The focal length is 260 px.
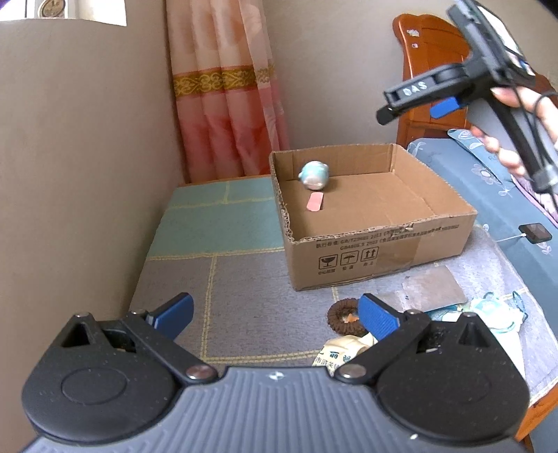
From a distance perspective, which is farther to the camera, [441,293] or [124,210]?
[124,210]

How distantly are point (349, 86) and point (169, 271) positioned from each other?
1109 mm

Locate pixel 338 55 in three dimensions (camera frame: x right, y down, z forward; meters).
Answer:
(0.271, -0.787, 0.919)

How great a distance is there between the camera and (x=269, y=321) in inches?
10.62

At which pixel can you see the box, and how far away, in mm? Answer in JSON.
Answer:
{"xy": [380, 244], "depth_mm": 266}

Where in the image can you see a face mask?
(495,310)

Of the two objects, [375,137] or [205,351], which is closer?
[205,351]

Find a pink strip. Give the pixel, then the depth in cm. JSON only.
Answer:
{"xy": [316, 201], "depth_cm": 40.6}

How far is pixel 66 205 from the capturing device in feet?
0.662

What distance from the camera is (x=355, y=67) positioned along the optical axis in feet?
3.148

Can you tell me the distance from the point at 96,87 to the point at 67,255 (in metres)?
0.227

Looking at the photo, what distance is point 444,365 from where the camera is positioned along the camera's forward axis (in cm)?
5.5

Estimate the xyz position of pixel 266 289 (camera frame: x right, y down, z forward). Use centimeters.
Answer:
(-1.2, 6.5, 30.4)

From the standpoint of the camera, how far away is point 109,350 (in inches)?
2.41

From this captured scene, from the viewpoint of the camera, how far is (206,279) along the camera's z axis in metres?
0.320

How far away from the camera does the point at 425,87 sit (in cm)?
18.9

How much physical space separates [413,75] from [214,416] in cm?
123.3

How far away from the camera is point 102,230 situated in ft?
0.887

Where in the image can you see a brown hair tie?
[344,315]

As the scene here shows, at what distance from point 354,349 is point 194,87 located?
0.707 metres

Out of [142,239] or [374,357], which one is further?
[142,239]

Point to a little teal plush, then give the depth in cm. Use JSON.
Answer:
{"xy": [314, 175], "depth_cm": 42.3}

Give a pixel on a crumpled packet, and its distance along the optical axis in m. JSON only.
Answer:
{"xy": [340, 352], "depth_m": 0.200}
